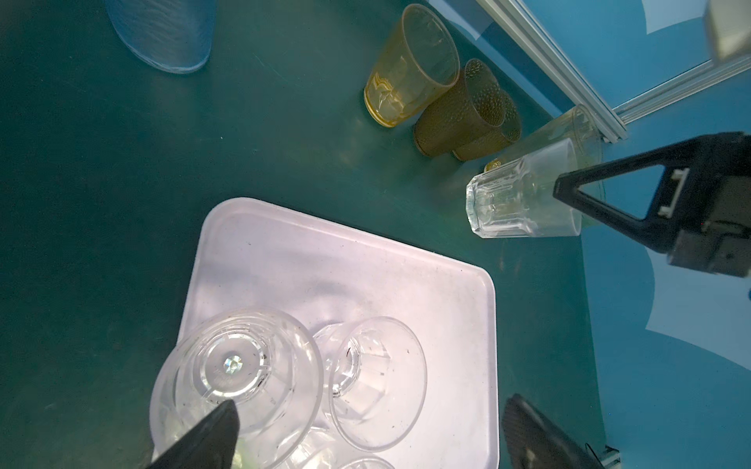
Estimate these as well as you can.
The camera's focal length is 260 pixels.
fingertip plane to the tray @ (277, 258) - 0.15 m.
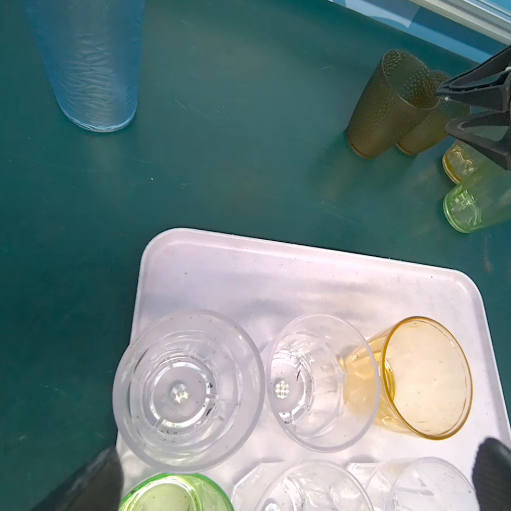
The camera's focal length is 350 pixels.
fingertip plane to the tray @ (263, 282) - 0.22 m.
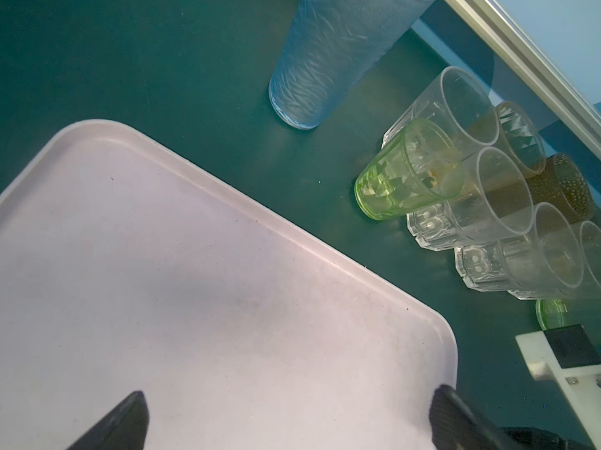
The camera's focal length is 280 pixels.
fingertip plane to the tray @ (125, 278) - 0.10 m.
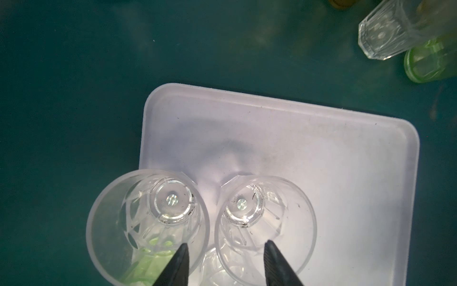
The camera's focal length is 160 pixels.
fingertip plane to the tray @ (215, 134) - 0.13 m.
